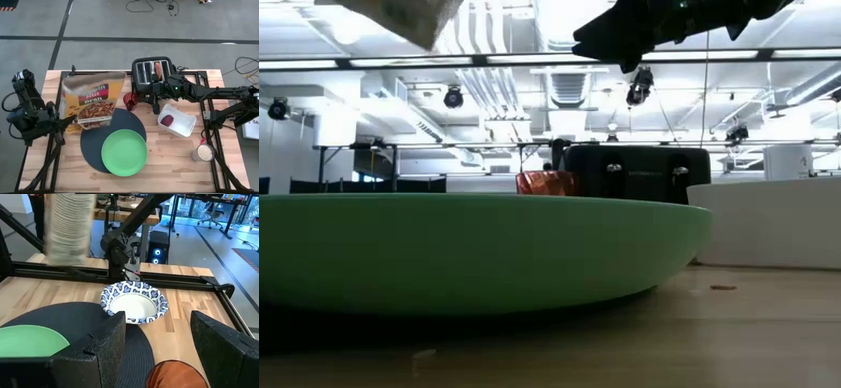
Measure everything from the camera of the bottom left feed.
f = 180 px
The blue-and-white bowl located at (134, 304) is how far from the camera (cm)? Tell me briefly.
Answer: Roughly 53.5cm from the viewpoint.
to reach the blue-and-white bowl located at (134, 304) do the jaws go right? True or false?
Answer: false
